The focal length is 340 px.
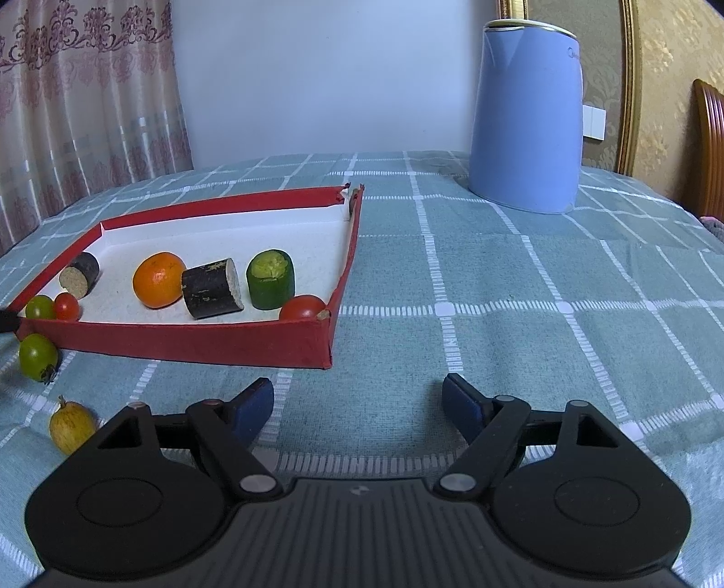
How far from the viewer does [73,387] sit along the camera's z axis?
0.522 ft

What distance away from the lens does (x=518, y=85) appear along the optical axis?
287 mm

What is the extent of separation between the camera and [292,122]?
1.045 metres

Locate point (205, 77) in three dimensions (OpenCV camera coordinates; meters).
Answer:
(-0.593, -0.835, 1.008)

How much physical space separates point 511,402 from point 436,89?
1015mm

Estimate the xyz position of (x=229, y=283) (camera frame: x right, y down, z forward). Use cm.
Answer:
(-8.2, -0.7, 20.1)

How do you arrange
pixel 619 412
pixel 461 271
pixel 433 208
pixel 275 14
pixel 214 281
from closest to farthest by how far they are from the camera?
pixel 619 412 → pixel 214 281 → pixel 461 271 → pixel 433 208 → pixel 275 14

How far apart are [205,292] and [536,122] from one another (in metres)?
0.355

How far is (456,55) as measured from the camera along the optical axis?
779 mm

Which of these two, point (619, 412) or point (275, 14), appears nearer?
point (619, 412)

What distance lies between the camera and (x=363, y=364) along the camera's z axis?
0.177 metres

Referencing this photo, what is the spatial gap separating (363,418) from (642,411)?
0.151 metres

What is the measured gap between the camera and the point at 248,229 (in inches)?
12.59

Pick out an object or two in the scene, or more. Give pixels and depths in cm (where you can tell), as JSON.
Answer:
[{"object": "green tomato", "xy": [37, 356]}, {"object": "yellowish fruit", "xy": [71, 429]}, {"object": "teal checked cloth", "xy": [499, 295], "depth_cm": 22.0}, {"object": "red tray", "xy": [194, 344], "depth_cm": 16.7}, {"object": "green fruit", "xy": [40, 307]}, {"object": "smaller red tomato", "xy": [66, 306], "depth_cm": 20.0}]

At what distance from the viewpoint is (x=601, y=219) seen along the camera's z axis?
0.334 meters

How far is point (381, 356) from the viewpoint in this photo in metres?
0.182

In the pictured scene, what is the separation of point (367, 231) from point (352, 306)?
11.1 centimetres

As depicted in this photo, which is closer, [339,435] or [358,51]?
[339,435]
